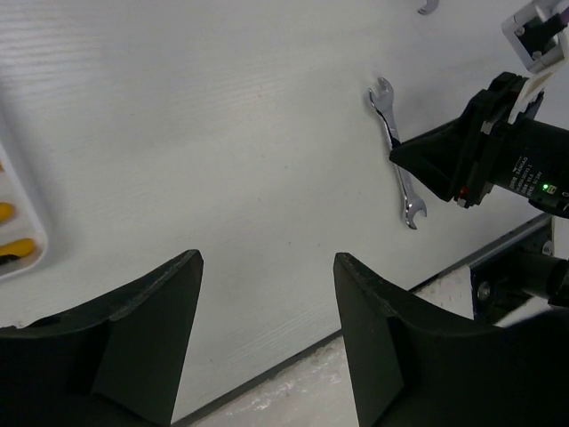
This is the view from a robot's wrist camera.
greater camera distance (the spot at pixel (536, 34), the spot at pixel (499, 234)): the spot at pixel (499, 234)
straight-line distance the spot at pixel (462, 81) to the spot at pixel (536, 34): 9 inches
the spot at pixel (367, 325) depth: 4 inches
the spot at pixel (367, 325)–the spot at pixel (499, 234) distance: 19 inches
